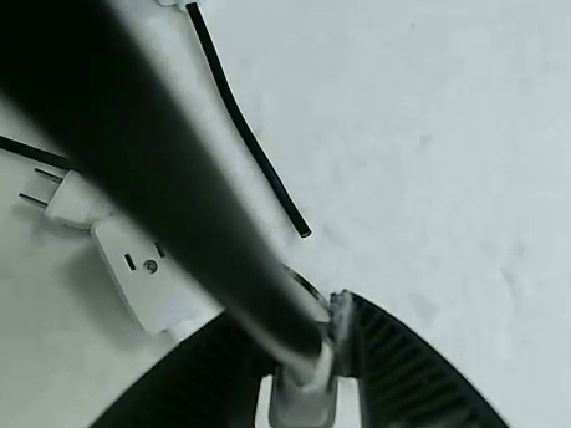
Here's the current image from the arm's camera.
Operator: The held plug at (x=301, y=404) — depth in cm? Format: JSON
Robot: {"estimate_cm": 11.9}
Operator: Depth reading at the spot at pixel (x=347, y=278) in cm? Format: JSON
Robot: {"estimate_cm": 25.2}
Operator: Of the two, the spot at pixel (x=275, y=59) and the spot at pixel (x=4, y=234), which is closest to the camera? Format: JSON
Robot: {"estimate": "spot at pixel (x=4, y=234)"}
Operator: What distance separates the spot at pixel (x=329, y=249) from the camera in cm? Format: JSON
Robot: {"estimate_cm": 25.6}
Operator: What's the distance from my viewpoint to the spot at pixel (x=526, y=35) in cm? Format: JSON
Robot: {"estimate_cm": 30.4}
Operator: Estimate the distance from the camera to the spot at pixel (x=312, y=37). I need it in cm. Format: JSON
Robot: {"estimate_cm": 29.4}
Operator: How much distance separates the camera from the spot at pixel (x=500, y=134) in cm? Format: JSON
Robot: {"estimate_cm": 28.2}
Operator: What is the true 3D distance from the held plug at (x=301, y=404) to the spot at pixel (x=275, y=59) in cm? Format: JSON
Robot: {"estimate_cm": 20.7}
